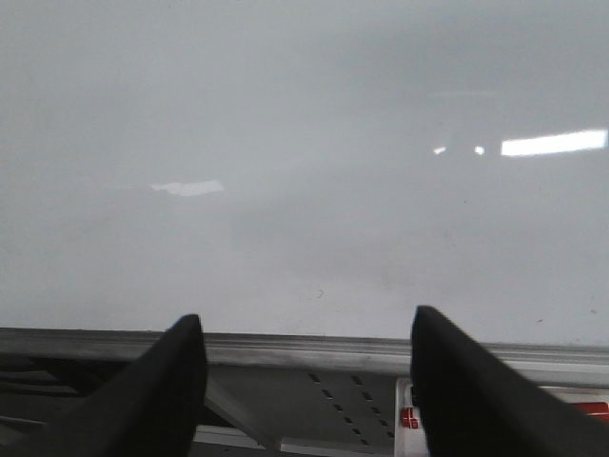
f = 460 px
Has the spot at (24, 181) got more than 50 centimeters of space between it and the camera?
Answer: no
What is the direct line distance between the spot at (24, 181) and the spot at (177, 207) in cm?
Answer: 11.7
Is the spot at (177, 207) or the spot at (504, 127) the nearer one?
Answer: spot at (504, 127)
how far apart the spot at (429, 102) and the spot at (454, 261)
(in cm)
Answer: 7.4
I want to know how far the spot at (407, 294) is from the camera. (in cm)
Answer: 23.1
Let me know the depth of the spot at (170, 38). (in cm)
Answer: 24.6
